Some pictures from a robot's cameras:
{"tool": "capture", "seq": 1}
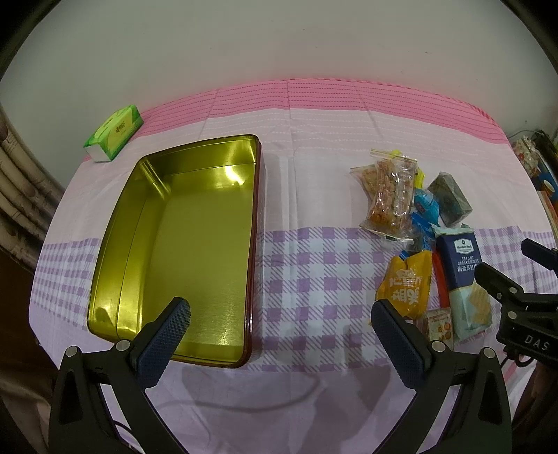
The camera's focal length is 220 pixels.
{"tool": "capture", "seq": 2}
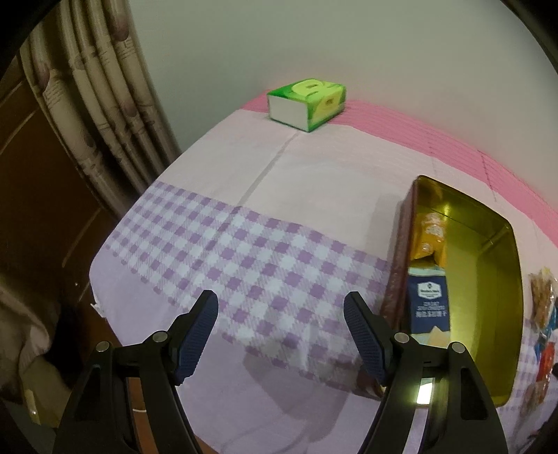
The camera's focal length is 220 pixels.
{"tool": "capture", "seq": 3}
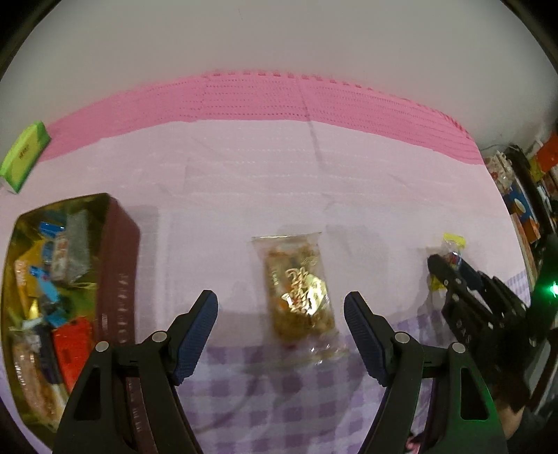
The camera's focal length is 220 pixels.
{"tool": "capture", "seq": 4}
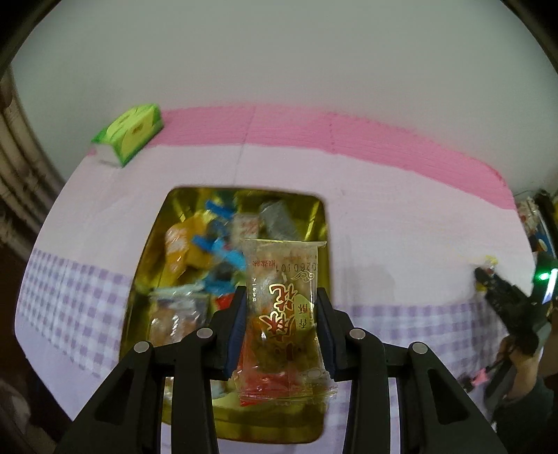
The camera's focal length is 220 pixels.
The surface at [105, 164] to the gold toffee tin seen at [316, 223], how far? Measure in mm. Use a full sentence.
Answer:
The segment joining the surface at [105, 164] and the gold toffee tin seen at [316, 223] has a length of 431 mm.
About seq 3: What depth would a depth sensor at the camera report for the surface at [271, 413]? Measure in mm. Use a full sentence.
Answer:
The depth of the surface at [271, 413] is 117 mm.
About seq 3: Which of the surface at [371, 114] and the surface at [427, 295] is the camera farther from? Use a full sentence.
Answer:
Out of the surface at [371, 114] and the surface at [427, 295], the one further from the camera is the surface at [371, 114].
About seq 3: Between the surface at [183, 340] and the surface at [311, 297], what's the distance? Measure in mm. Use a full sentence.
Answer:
The surface at [183, 340] and the surface at [311, 297] sit about 93 mm from each other.
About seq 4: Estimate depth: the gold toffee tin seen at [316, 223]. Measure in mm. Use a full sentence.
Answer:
The camera depth at the gold toffee tin seen at [316, 223] is 232 mm.
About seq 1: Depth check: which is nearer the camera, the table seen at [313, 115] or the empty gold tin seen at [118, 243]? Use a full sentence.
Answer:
Comparing how far the table seen at [313, 115] and the empty gold tin seen at [118, 243] are from the camera, the nearer is the empty gold tin.
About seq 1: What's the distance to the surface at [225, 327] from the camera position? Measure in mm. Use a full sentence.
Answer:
The z-distance from the camera to the surface at [225, 327] is 181 mm.
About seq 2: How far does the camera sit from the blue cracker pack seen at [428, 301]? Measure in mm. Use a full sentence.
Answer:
The photo places the blue cracker pack seen at [428, 301] at a depth of 161 mm.
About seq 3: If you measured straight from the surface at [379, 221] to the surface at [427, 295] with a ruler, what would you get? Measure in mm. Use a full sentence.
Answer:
The surface at [379, 221] and the surface at [427, 295] sit about 91 mm from each other.
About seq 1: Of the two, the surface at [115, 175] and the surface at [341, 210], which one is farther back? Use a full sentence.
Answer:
Comparing the surface at [341, 210] and the surface at [115, 175], the more distant object is the surface at [115, 175].
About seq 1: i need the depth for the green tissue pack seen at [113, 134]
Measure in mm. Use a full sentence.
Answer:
In camera coordinates, the green tissue pack seen at [113, 134] has a depth of 319 mm.
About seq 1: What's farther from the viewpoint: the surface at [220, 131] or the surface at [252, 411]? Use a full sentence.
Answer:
Of the surface at [220, 131] and the surface at [252, 411], the one with the larger depth is the surface at [220, 131].
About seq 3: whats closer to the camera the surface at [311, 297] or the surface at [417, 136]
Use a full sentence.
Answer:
Measured from the camera, the closer of the surface at [311, 297] and the surface at [417, 136] is the surface at [311, 297].
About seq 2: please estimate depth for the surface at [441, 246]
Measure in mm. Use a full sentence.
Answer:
The camera is separated from the surface at [441, 246] by 184 mm.
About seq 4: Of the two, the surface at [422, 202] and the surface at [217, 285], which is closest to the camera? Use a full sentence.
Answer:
Of the surface at [422, 202] and the surface at [217, 285], the lower depth value goes to the surface at [217, 285].
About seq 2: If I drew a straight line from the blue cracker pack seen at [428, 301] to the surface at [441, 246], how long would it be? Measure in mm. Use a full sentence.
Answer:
The estimated distance from the surface at [441, 246] to the blue cracker pack seen at [428, 301] is 65 mm.
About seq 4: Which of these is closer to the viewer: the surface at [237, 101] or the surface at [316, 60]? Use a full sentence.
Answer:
Between the surface at [237, 101] and the surface at [316, 60], the one more in the foreground is the surface at [316, 60].
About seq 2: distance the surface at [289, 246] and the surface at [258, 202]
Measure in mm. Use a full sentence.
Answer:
In the real scene, the surface at [289, 246] and the surface at [258, 202] are separated by 74 mm, point to point.
